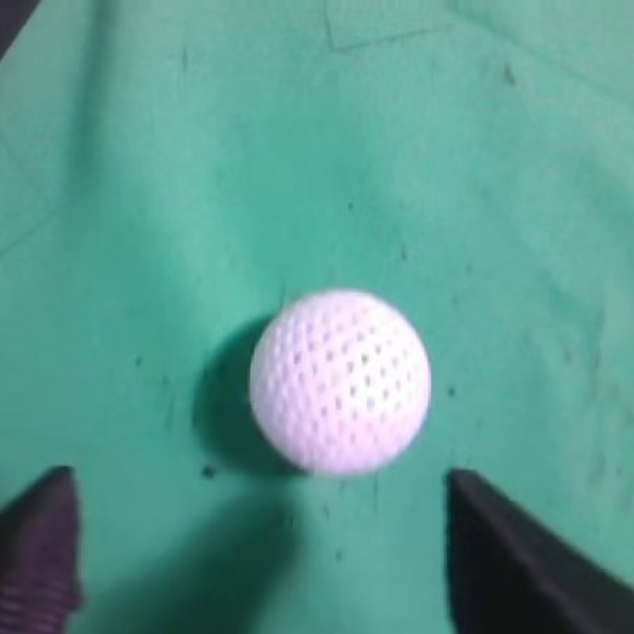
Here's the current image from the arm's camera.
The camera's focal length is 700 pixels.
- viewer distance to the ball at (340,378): 14.3 centimeters
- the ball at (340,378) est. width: 4.1 centimeters
